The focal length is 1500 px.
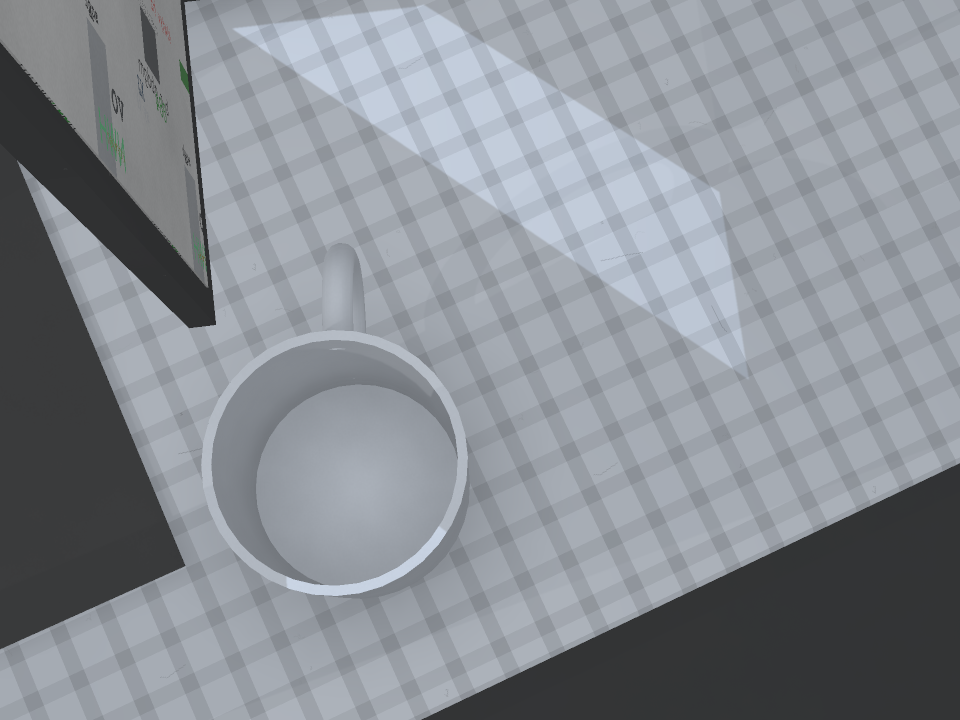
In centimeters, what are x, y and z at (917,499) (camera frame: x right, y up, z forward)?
(37.5, -11.9, 128.2)

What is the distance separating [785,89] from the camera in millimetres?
566

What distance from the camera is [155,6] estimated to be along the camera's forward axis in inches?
15.81

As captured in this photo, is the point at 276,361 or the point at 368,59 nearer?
the point at 276,361

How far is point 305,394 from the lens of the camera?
53.3cm

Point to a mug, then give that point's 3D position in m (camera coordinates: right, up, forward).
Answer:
[337,456], at (-0.051, -0.035, 0.539)

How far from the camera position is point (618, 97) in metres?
0.566

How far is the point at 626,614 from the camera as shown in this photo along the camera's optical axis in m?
0.534

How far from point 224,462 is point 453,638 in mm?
115

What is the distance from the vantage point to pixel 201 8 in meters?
0.572

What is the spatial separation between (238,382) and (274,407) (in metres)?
0.064

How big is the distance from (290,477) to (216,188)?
0.113 m

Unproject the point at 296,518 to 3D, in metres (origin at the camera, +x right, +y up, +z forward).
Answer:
(-0.066, -0.057, 0.535)

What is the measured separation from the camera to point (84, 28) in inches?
12.21

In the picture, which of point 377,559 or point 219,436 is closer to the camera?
point 219,436

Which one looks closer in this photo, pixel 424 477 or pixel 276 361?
pixel 276 361

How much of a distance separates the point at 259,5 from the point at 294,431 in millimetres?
165

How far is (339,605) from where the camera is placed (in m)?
0.534
